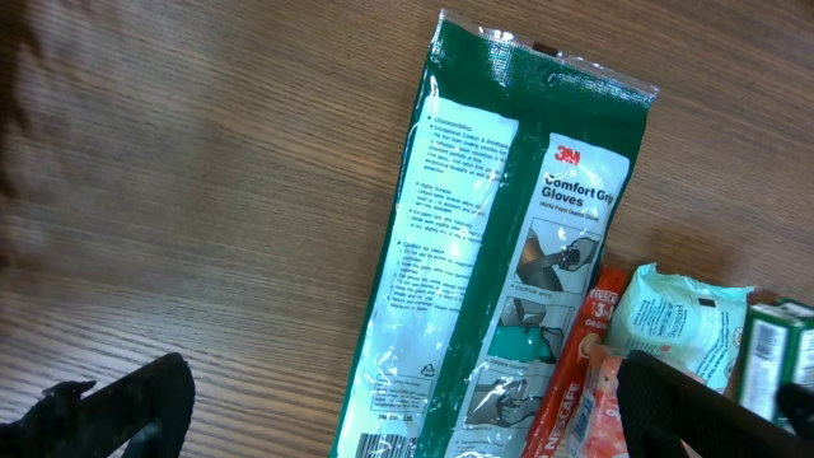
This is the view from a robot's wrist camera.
The green-and-white pack at 779,363 is located 29 centimeters from the end effector's fingertips.
